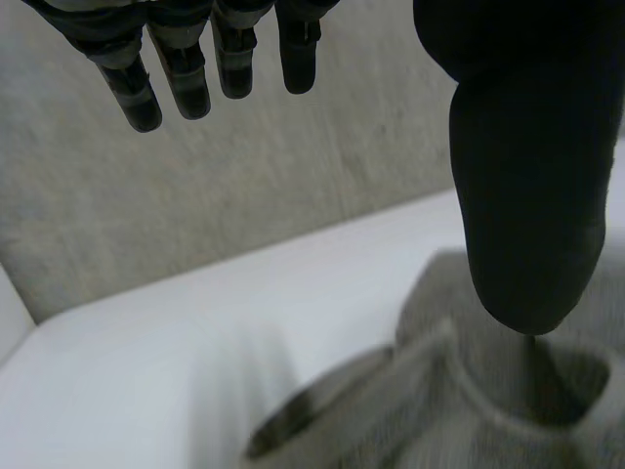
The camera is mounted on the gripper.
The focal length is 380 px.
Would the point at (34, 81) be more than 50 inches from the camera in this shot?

no

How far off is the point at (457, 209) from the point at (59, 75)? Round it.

about 26 inches

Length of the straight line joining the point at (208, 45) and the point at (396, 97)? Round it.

about 13 inches

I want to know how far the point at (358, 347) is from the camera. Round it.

about 15 inches

